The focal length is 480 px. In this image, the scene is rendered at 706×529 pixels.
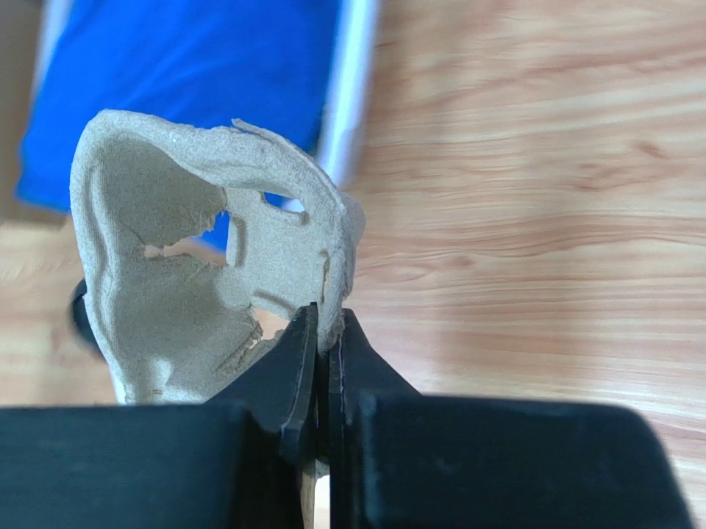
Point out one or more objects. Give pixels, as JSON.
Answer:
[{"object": "carrier", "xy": [190, 253]}]

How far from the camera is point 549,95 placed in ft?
1.165

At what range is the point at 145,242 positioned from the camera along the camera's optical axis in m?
0.153

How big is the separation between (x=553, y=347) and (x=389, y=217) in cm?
16.0

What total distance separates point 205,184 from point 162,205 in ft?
0.051

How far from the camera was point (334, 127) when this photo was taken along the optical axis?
12.22 inches

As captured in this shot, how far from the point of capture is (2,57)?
49.7cm

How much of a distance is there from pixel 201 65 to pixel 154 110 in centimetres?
4.9

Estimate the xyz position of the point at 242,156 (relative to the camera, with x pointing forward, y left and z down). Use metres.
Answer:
(0.108, 0.026, -0.025)

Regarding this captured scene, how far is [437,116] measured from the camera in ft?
1.281

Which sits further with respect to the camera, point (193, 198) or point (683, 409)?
point (683, 409)

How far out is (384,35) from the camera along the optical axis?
41.4 cm

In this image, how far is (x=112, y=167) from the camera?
0.136 m

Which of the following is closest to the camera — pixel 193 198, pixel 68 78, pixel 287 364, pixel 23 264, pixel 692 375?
pixel 287 364

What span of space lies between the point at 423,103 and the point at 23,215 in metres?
0.485

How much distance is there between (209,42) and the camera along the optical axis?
33.7 cm

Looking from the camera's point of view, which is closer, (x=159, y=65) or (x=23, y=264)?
(x=159, y=65)

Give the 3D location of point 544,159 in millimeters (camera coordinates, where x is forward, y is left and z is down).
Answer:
(355, -139, -77)
